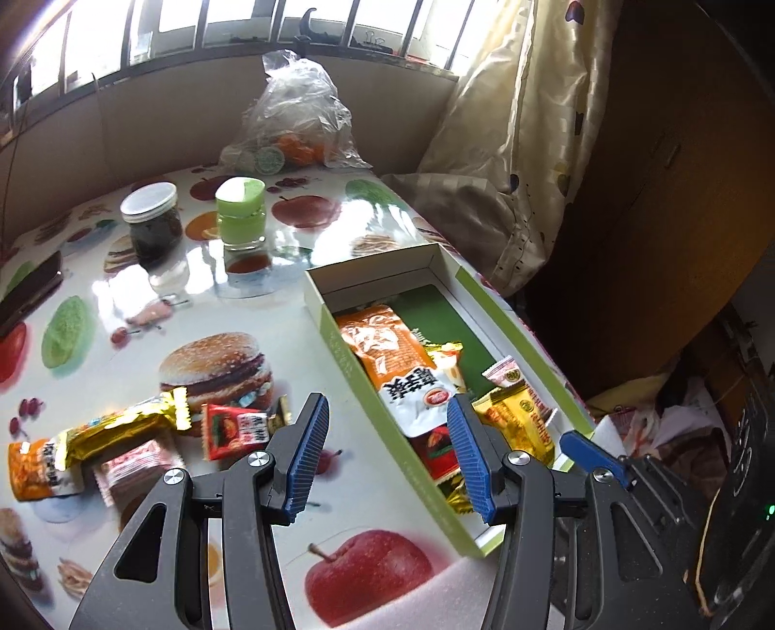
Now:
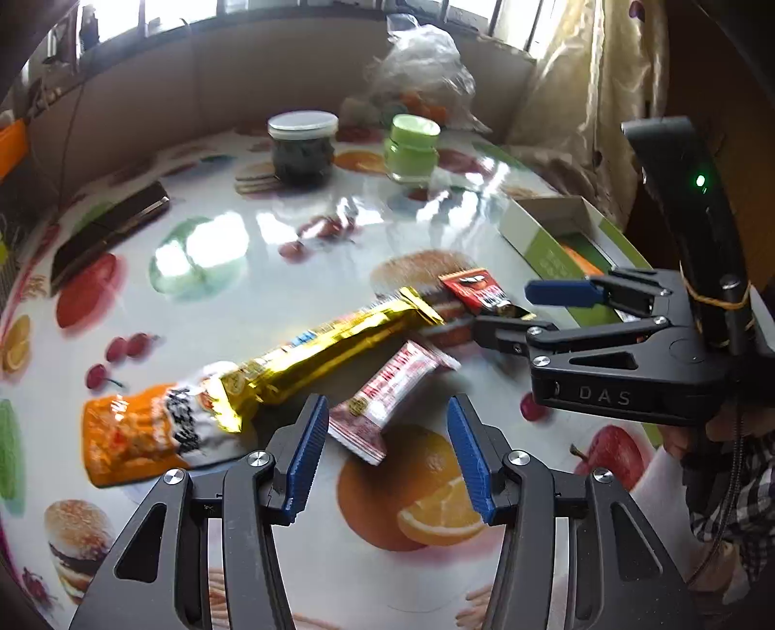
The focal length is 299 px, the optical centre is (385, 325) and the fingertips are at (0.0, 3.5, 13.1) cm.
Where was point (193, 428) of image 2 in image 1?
[54, 471]
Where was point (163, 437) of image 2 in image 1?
[42, 474]
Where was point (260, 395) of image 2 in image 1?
[75, 455]
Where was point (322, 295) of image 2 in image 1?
[127, 380]
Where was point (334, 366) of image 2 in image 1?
[114, 444]
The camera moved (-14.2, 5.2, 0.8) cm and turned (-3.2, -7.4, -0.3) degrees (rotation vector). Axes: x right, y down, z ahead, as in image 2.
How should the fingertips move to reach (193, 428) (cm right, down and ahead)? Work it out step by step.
In image 1: (54, 471)
Lens distortion: too large to triangulate
Depth by eye ≈ 12.0 cm
Right of the camera ≈ -9.6 cm
Down from the camera ≈ 5.1 cm
Offset = (right, down, depth) - fingertips = (-9.6, 5.1, 12.0) - (0.0, 3.5, 13.1) = (-9.6, 1.6, -1.1) cm
Would closing now pinch that exact spot? no
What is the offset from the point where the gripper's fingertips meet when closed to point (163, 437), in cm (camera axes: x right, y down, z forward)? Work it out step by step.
In image 1: (42, 474)
Lens distortion: too large to triangulate
Depth by eye ≈ 11.3 cm
Right of the camera ≈ -11.3 cm
Down from the camera ≈ 5.7 cm
Offset = (right, down, depth) - fingertips = (-11.3, 5.7, 11.3) - (0.0, 3.5, 13.1) = (-11.3, 2.2, -1.8) cm
Would closing now pinch that exact spot? no
